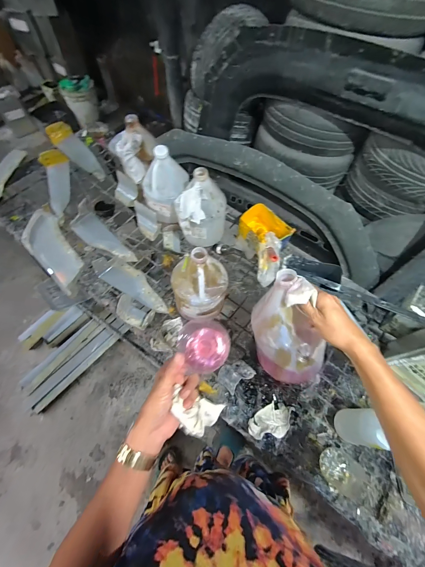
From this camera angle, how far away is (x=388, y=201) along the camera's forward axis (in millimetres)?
1498

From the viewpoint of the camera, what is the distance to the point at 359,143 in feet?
5.176

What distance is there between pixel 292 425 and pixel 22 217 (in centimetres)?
122.8

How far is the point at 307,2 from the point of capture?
42.83 inches

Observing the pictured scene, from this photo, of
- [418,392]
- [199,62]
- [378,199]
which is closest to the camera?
[418,392]

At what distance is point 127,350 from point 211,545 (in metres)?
1.317

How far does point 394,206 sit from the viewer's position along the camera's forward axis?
1.499m

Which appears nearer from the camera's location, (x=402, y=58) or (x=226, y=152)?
(x=402, y=58)

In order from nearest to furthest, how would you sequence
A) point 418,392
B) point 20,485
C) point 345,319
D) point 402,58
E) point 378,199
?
1. point 345,319
2. point 418,392
3. point 402,58
4. point 20,485
5. point 378,199

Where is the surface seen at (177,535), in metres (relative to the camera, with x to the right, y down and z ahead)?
(-0.044, 0.312, 0.306)

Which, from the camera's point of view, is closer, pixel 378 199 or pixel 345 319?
pixel 345 319

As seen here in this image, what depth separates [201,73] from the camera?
175.3 cm

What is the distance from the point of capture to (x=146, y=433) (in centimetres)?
34.5

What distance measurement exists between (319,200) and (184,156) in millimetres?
959

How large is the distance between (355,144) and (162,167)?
57.49 inches

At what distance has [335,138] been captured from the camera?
4.676ft

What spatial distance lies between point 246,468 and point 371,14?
1.736 meters

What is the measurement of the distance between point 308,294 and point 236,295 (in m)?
0.459

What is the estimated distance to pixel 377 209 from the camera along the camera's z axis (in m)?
1.568

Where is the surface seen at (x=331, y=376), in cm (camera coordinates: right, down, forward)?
(36.6, 28.4, 75.6)

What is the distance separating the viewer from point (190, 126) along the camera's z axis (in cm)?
200.3

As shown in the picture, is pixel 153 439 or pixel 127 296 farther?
pixel 127 296

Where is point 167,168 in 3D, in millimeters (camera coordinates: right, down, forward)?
(-144, -366, 786)
